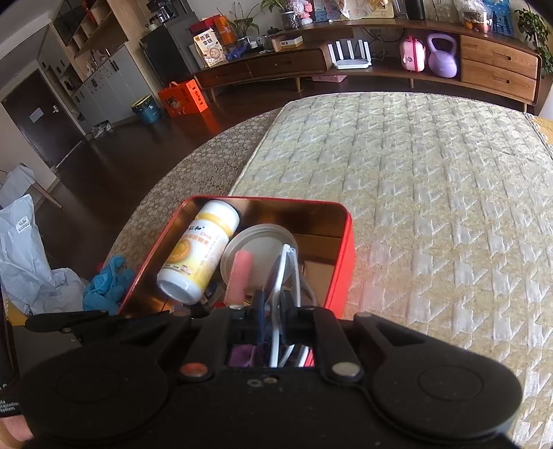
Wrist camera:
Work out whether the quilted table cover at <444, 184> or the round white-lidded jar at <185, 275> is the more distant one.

The quilted table cover.

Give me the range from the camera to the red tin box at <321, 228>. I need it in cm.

~23.8cm.

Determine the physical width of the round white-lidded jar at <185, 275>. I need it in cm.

~4.2cm.

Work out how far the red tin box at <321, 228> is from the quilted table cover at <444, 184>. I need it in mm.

~166mm.

